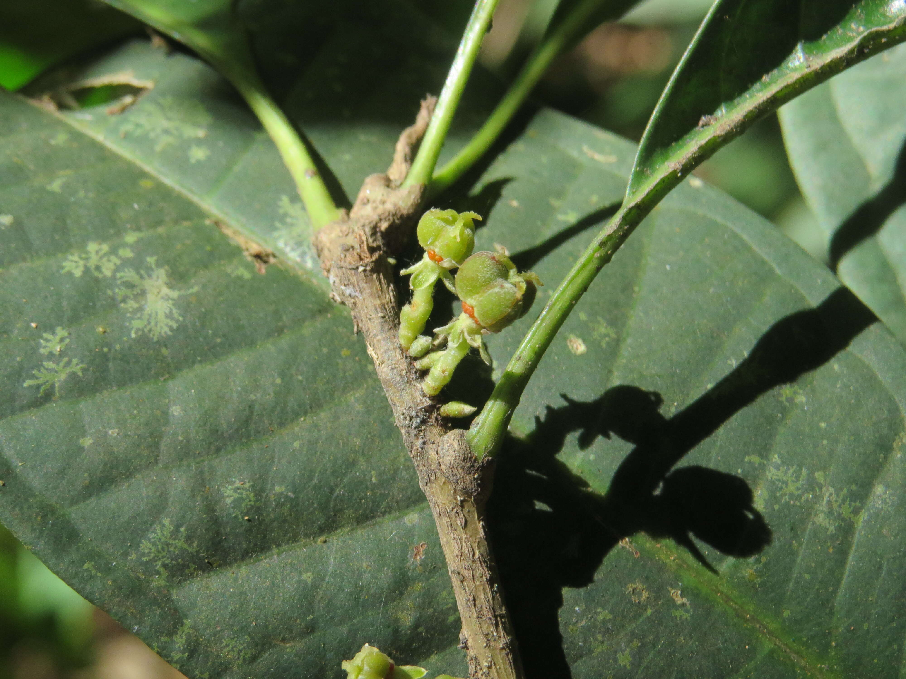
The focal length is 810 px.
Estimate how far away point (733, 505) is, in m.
0.105
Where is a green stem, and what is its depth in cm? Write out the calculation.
Location: (550, 327)
Edge pixels: (472, 448), (651, 193)
Span in pixels = sqrt((651 - 472)^2 + (448 - 193)^2) = 312 px
True span: about 3.4 cm
Distance from the camera = focal length * true span / span in pixels = 810 * 3.4 / 312 = 8.8 cm
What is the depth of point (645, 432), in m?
0.107
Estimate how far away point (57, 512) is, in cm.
9.4
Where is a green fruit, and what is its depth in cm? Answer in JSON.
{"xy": [494, 290], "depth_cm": 8.4}
